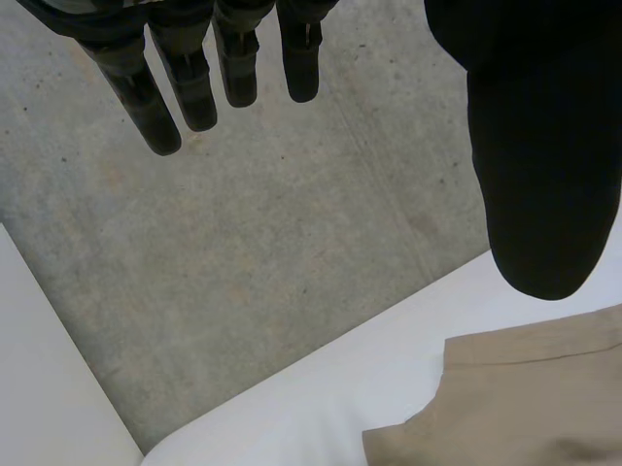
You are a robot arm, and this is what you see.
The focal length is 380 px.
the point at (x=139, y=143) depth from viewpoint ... 61.0 centimeters
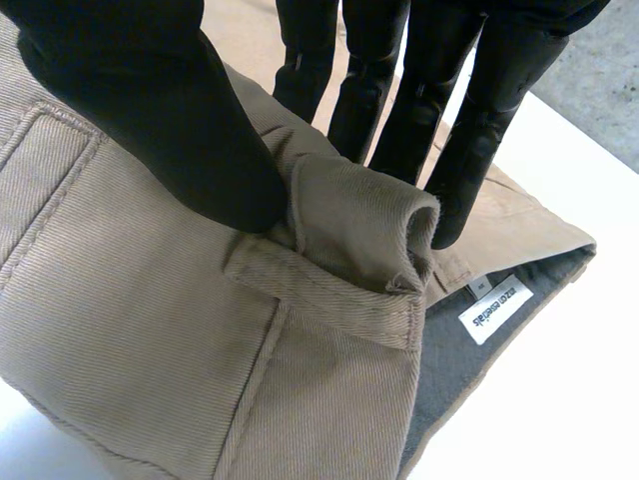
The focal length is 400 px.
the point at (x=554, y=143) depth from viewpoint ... 53.2 centimeters
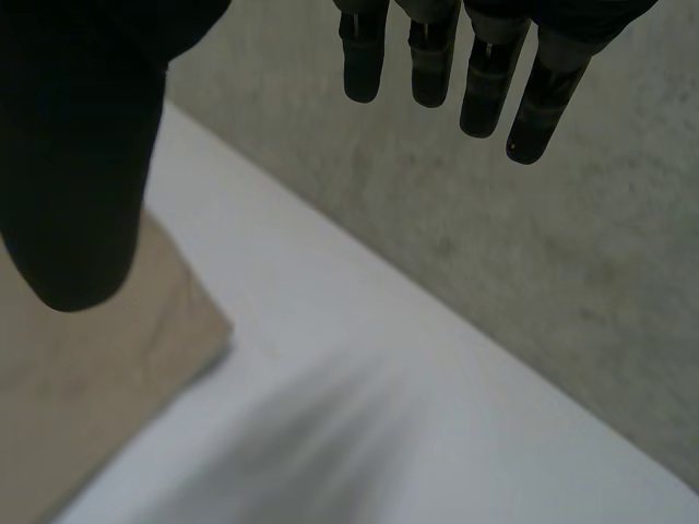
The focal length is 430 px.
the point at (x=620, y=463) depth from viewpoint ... 51.0 centimeters
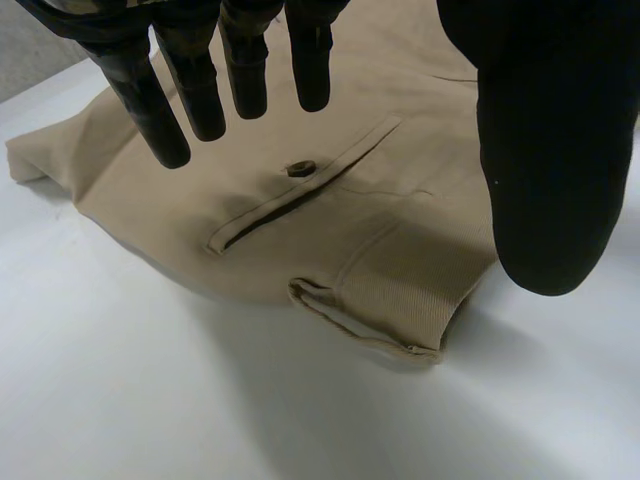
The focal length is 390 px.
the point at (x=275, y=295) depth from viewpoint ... 28.6 centimeters
